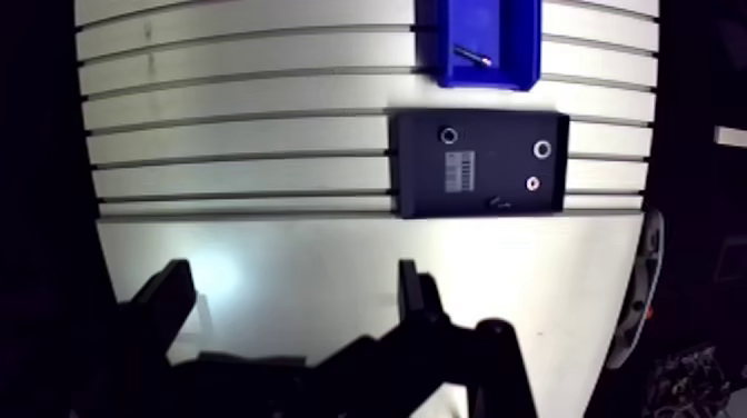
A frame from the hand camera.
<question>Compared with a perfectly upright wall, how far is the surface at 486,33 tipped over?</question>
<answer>89°</answer>
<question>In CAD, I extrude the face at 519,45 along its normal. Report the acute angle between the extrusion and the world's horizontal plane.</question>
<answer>9°</answer>
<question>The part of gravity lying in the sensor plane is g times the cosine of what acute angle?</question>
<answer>72°</answer>
